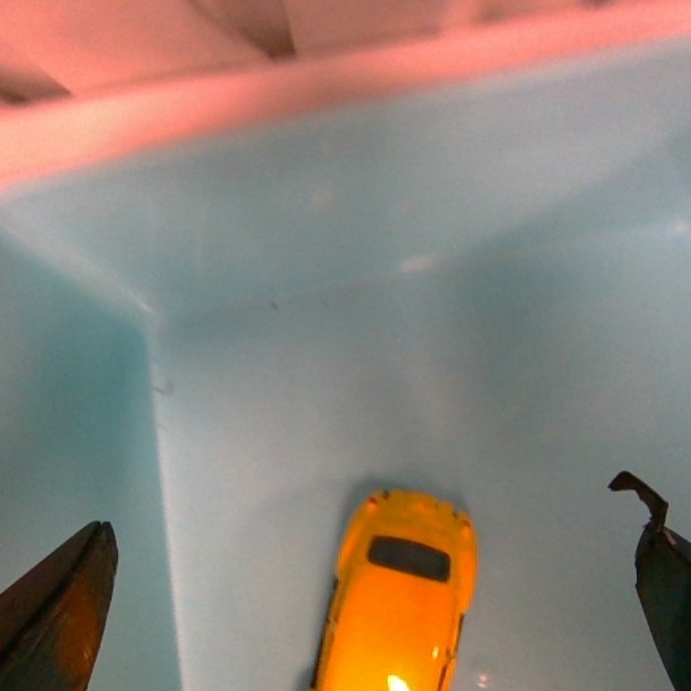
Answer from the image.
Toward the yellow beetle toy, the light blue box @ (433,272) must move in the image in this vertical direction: down.
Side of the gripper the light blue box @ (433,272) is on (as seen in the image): right
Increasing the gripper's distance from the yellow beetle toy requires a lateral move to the left.
